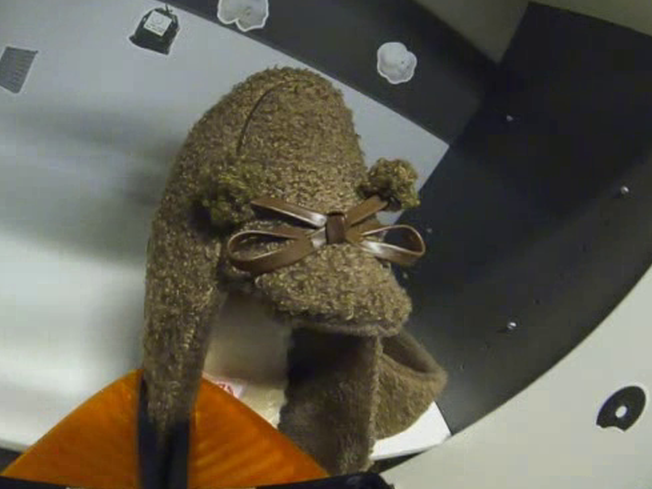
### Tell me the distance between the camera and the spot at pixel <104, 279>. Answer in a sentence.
Along the camera's viewing axis, the spot at pixel <104, 279> is 25.9 centimetres out.

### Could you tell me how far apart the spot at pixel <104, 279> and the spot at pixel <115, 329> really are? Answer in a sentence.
The Euclidean distance from the spot at pixel <104, 279> to the spot at pixel <115, 329> measures 4.5 centimetres.

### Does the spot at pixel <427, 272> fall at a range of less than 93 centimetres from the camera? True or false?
True

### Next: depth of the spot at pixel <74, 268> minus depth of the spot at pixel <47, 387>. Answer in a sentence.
Measured from the camera, the spot at pixel <74, 268> sits behind the spot at pixel <47, 387> by 6.7 centimetres.

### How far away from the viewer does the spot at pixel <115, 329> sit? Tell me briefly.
The depth of the spot at pixel <115, 329> is 23.8 centimetres.

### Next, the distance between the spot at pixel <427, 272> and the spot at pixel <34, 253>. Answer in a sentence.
The estimated distance from the spot at pixel <34, 253> to the spot at pixel <427, 272> is 36.5 centimetres.

